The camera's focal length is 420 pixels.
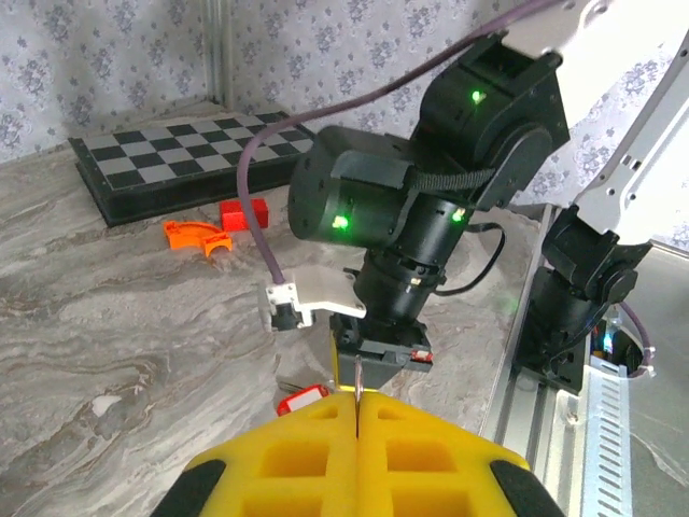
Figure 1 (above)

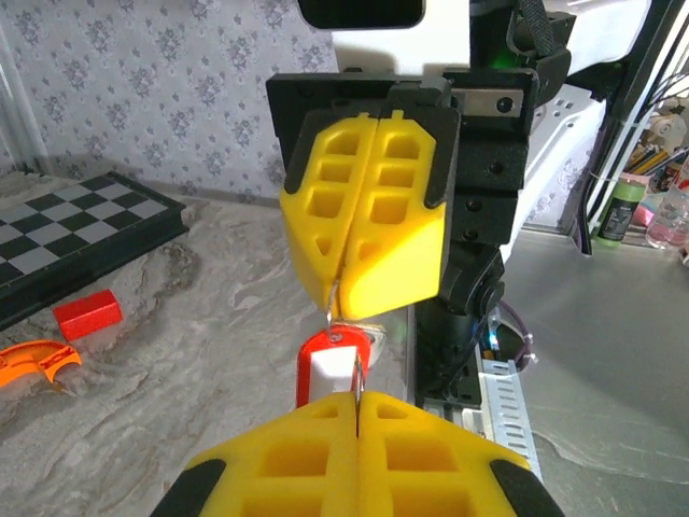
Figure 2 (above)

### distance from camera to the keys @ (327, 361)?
117 mm.

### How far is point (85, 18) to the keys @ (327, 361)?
792 mm.

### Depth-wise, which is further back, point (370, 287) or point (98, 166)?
Point (98, 166).

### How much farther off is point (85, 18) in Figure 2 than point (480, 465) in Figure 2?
597 mm.

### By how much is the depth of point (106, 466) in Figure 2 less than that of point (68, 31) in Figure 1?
274 mm.

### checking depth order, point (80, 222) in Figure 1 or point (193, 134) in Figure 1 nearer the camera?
Point (80, 222) in Figure 1.

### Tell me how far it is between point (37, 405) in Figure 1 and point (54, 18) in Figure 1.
570 mm.

